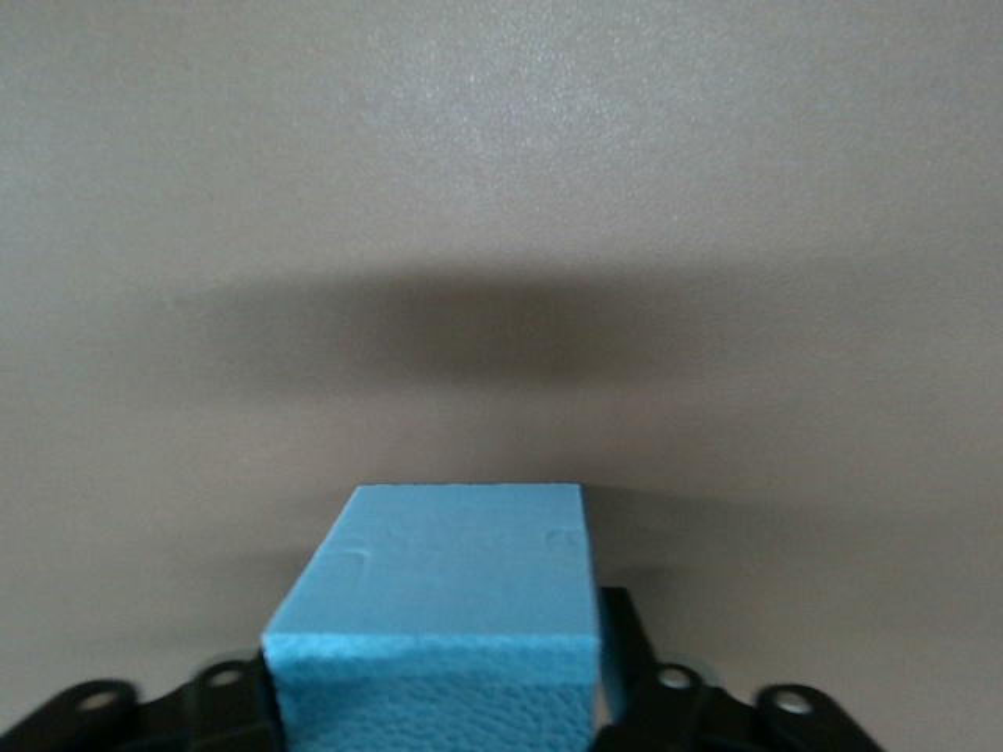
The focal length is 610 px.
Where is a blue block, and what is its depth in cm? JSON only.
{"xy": [436, 630], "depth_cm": 10.4}
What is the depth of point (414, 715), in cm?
10.7
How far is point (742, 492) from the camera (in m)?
0.155
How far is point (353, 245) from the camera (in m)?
0.141
